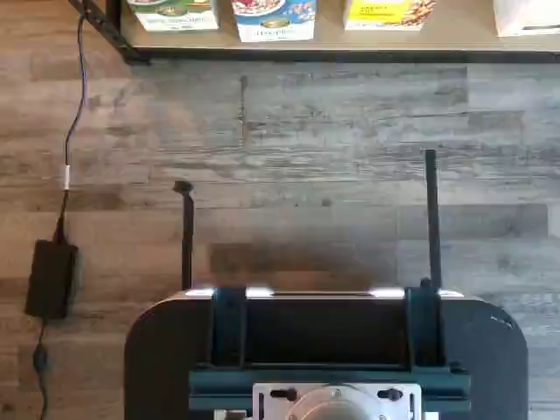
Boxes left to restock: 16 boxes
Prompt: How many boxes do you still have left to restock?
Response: I have 16 boxes left to restock.

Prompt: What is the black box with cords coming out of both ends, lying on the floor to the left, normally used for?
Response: Supplying power to a device

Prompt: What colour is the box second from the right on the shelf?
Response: Mostly yellow

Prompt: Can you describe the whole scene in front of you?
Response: I'm looking down at a wood-look floor in greys and browns, with a shelf holding several boxes along the top of the view. A dark, rounded platform with two thin black bars reaching forward and some metal hardware fills the bottom. A black cord with a small box in the middle of it runs down the left side.

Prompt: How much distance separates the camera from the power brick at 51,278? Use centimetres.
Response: Roughly 101 cm.

